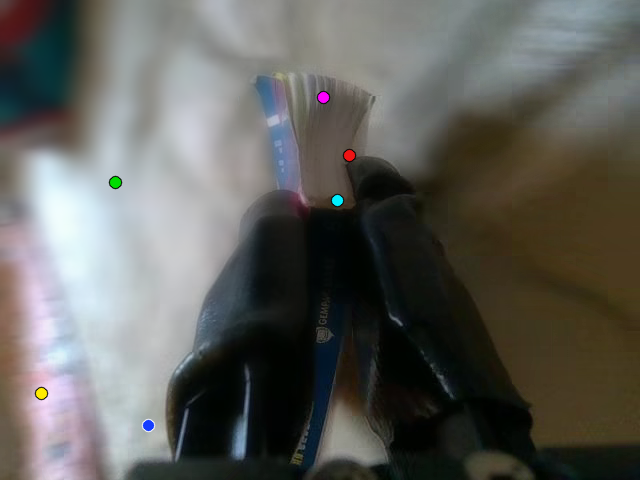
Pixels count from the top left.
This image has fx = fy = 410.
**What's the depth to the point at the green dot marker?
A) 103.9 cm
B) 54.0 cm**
B)

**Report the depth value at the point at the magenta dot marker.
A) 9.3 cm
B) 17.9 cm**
A)

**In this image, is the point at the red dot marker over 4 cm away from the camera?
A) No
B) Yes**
B)

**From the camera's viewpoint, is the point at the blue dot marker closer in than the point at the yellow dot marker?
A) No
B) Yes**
B)

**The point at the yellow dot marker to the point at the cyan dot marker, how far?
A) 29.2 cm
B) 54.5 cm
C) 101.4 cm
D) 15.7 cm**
C)

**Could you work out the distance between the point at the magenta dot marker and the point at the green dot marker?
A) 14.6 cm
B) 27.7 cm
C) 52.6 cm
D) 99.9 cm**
C)

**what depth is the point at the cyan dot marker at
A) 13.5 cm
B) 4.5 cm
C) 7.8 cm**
C)

